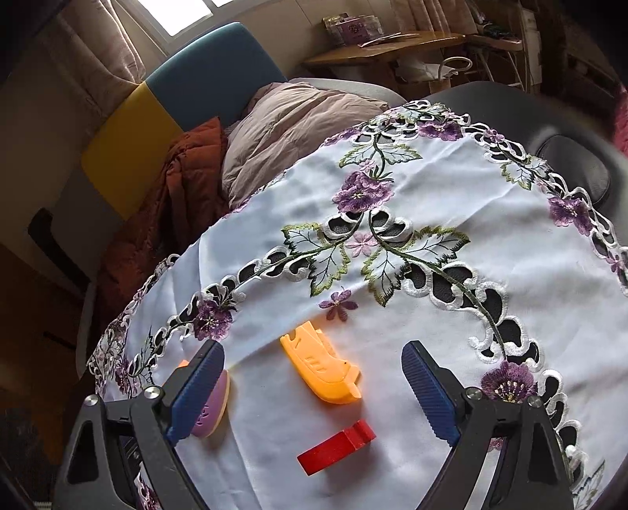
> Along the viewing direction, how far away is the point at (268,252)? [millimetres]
251 millimetres.
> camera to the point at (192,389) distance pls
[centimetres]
7.7 centimetres.
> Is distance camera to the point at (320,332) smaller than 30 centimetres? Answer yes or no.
yes
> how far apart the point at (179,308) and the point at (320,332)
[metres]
~0.198 metres
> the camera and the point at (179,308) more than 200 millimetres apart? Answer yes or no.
yes
